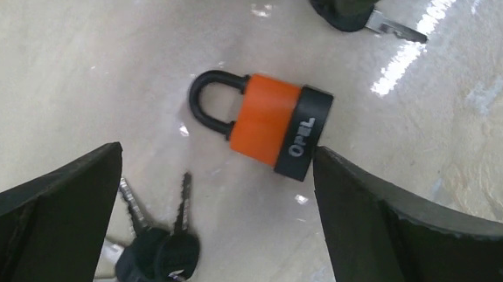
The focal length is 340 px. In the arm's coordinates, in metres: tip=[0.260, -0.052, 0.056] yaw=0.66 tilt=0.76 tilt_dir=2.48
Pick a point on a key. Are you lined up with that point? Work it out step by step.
Key: at (178, 256)
Where the gripper would land if it went straight down: (229, 139)
Offset right in the image ≈ -0.032 m
Offset up in the image ≈ -0.072 m
Image right, in the arm's axes = (cos(yaw), sin(yaw)) = (cos(0.66), sin(0.66)) = (0.790, 0.613)
Image up, in the arm's axes = (-sin(yaw), cos(yaw)) = (-0.613, 0.790)
Move = offset right · image right + offset up · image up = -0.032 · (0.790, 0.613) + (-0.072) · (-0.613, 0.790) = (0.019, -0.076) m
Target = tip + move = (0.260, -0.052) + (0.019, -0.076) = (0.279, -0.128) m
Distance to move = √(0.019² + (-0.076)²) = 0.078 m
Lined up (within 0.02 m)? 0.078 ≥ 0.02, so no
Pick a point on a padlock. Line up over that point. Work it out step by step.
Padlock: at (276, 129)
Where the gripper would land if it went straight down: (229, 139)
Offset right in the image ≈ 0.024 m
Offset up in the image ≈ 0.008 m
Image right, in the arm's axes = (cos(yaw), sin(yaw)) = (cos(0.66), sin(0.66)) = (0.790, 0.613)
Image up, in the arm's axes = (-sin(yaw), cos(yaw)) = (-0.613, 0.790)
Move = offset right · image right + offset up · image up = 0.024 · (0.790, 0.613) + 0.008 · (-0.613, 0.790) = (0.014, 0.021) m
Target = tip + move = (0.260, -0.052) + (0.014, 0.021) = (0.274, -0.031) m
Distance to move = √(0.014² + 0.021²) = 0.025 m
Lined up to begin with (within 0.02 m)? 0.025 ≥ 0.02, so no
